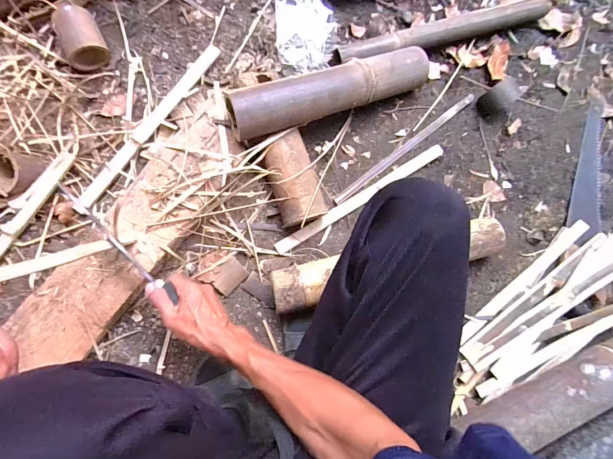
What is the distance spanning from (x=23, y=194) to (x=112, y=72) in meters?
0.27

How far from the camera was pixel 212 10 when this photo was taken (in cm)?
67.3

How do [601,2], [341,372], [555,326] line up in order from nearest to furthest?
[341,372]
[555,326]
[601,2]

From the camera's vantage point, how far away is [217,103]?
596 millimetres

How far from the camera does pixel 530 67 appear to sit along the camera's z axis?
76.5cm

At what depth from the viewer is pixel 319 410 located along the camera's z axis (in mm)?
350

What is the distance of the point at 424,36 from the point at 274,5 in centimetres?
30.4

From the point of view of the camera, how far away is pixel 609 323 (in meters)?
0.68

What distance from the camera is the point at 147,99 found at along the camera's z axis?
25.23 inches

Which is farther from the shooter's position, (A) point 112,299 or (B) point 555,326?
(B) point 555,326

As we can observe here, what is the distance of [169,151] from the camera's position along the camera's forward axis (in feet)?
1.93

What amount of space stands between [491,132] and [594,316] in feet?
1.43

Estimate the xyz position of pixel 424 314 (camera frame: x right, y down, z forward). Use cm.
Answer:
(12.5, 9.0, 35.7)

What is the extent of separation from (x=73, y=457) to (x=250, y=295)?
0.44 metres

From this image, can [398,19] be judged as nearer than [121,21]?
No

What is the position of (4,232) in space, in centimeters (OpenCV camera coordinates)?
(-49.5, 0.5, 55.5)

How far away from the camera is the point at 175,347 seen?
0.61 m

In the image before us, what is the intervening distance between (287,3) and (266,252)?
49.9 centimetres

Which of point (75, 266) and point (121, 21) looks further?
point (121, 21)

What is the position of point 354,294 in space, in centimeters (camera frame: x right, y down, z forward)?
(5.5, 7.5, 39.0)

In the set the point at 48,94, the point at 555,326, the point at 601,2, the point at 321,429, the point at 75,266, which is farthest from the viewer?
the point at 601,2

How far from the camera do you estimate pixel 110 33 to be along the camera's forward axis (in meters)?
0.65

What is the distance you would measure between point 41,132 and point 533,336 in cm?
99.5
